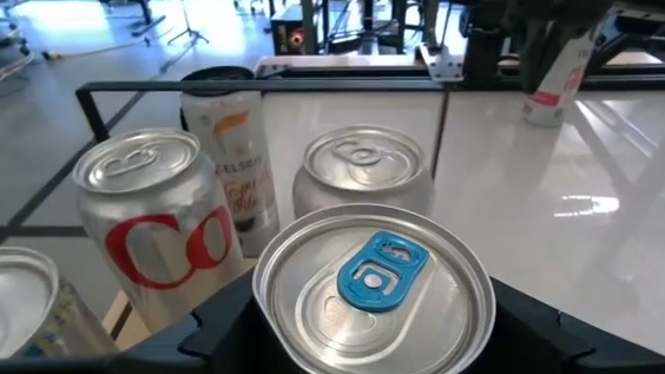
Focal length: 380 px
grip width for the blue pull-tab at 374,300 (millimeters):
15
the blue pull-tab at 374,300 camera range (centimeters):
8
